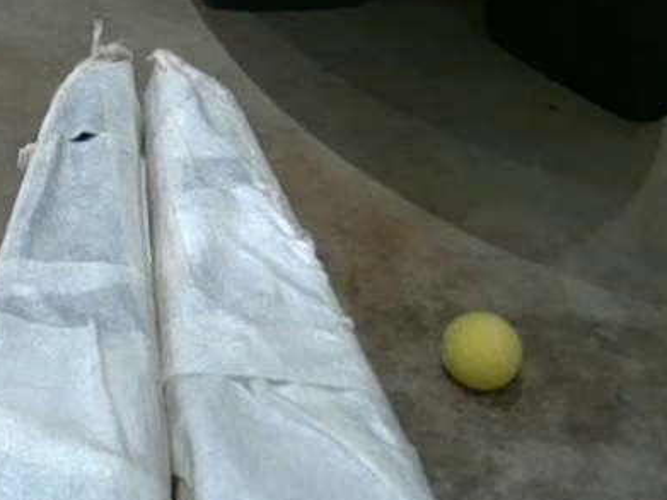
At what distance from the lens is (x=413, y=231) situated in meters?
1.169

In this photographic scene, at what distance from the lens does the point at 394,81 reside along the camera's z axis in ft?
4.363

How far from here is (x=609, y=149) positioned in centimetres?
137.2

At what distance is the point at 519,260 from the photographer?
118.9 cm

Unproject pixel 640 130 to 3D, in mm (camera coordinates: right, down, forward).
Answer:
(344, -144, 1418)

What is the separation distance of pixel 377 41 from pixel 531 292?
38.1 centimetres

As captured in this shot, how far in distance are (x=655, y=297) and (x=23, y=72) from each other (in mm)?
678

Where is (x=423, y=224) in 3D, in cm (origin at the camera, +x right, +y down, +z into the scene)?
(8.4, -2.8, 118.1)

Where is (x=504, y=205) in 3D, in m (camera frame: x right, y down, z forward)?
(0.168, -0.049, 1.239)

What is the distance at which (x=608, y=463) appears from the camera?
1052 mm

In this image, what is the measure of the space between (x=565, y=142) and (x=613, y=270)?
19.2 centimetres

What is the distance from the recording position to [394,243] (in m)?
1.148

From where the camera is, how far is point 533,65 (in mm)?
1440

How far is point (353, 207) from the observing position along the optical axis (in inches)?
45.77

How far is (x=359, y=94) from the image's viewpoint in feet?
4.246
